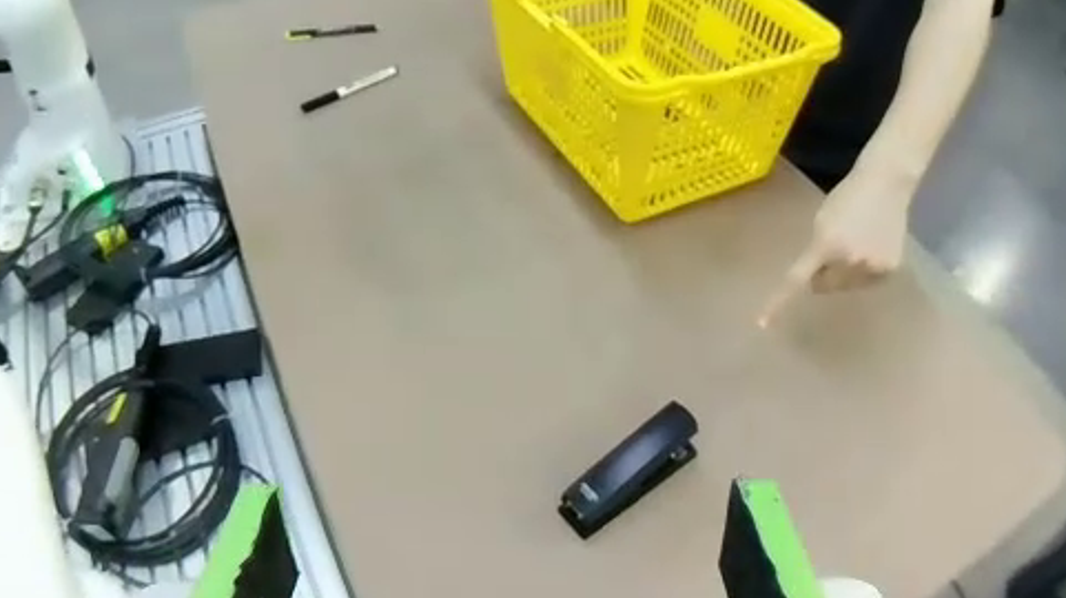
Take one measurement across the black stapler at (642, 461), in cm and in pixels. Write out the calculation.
Physical size ≈ 11.8 cm
Opposite edges: (570, 522), (694, 419)
Size in pixels = √((694 - 570)² + (522 - 419)²) = 161 px
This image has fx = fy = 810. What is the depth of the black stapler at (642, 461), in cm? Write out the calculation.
Depth = focal length × physical size / size in pixels = 810 × 11.8 / 161 = 59.4 cm
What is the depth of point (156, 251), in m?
0.981
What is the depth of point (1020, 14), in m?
3.197
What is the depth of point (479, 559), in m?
0.555
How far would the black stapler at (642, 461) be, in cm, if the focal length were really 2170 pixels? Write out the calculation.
Depth = focal length × physical size / size in pixels = 2170 × 11.8 / 161 = 159.0 cm
